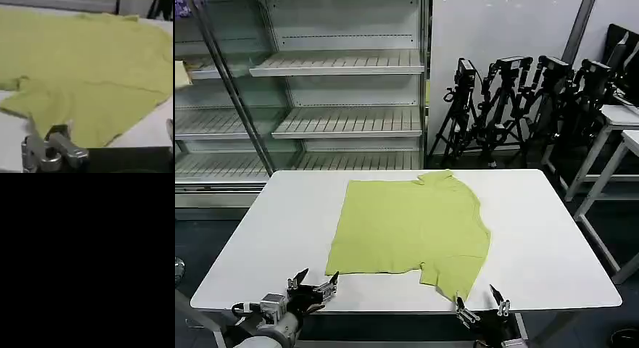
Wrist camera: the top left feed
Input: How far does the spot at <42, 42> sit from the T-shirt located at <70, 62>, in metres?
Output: 0.11 metres
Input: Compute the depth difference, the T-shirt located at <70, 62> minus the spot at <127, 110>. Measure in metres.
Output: 0.13 metres
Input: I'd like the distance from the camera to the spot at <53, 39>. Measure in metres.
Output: 0.51 metres
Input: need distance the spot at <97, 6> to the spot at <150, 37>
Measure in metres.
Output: 0.67 metres
